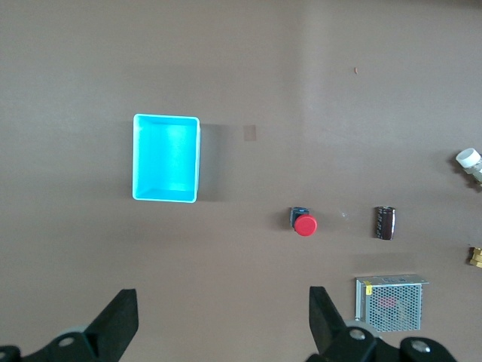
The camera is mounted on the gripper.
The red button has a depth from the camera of 19.7 inches.
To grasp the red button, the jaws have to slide right.
